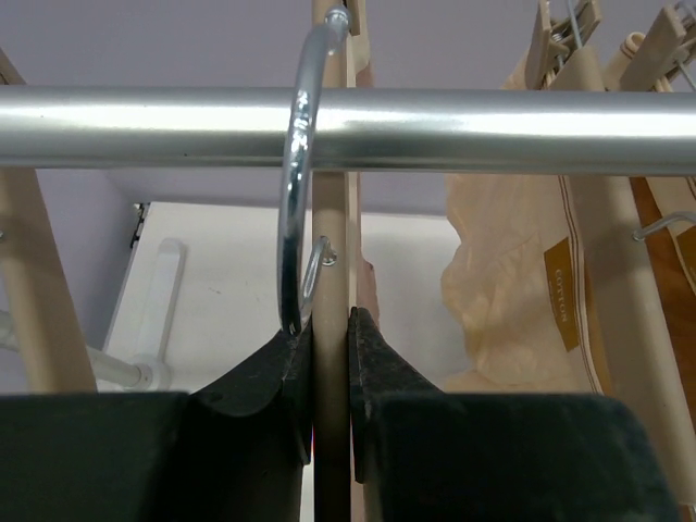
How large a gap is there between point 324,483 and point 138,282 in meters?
0.553

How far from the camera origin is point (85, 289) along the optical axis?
1.799ft

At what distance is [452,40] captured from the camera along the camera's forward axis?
35.7 centimetres

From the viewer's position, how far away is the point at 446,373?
52.0 cm

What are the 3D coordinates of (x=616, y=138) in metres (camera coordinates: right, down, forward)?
(0.060, -0.029, 0.095)

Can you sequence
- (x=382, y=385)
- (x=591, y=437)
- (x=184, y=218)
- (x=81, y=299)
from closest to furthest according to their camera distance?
(x=591, y=437) < (x=382, y=385) < (x=81, y=299) < (x=184, y=218)

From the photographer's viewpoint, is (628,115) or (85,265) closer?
(628,115)

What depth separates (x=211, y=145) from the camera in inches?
3.78

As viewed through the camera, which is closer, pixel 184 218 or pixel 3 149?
pixel 3 149

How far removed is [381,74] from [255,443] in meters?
0.405

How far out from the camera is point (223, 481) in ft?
0.158

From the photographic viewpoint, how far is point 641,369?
15.8cm

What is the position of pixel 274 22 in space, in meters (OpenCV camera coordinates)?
(-0.064, -0.203, 0.351)

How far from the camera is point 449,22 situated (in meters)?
0.340

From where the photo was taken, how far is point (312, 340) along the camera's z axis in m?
0.115

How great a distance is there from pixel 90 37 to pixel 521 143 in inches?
17.00

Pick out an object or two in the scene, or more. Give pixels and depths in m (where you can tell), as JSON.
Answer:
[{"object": "metal hook", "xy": [291, 218], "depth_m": 0.082}, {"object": "rail", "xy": [489, 131], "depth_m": 0.096}, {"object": "cream-beige underwear", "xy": [511, 294]}, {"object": "wooden hanger", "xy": [330, 272]}]

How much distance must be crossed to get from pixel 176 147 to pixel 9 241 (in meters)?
0.123
